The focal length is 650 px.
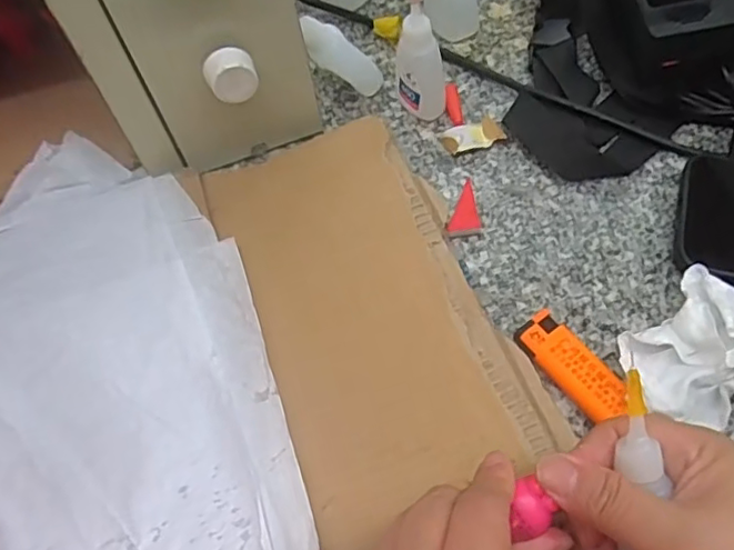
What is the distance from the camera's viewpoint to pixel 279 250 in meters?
0.363

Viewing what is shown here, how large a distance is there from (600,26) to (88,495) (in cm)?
41.2

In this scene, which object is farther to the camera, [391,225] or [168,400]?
[391,225]

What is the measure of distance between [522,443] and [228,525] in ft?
0.445

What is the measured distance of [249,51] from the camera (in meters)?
0.358

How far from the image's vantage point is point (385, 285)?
0.348 metres

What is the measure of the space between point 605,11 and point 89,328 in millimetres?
374

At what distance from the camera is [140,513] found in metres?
0.292

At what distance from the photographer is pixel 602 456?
23.5cm

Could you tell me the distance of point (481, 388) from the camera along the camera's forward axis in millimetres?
312

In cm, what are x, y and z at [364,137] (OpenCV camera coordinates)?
(0.0, -8.3, 40.7)

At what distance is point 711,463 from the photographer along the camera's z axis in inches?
8.62

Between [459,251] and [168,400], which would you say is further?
[459,251]

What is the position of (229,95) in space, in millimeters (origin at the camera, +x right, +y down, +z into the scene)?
(-70, -93, 356)

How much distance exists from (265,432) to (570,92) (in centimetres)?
28.4

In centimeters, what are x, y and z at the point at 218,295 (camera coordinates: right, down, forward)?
(-7.4, 1.1, 34.0)

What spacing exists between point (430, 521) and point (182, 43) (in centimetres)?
26.3

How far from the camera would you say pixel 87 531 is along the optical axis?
29.2cm

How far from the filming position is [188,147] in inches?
15.70

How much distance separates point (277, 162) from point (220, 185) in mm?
36
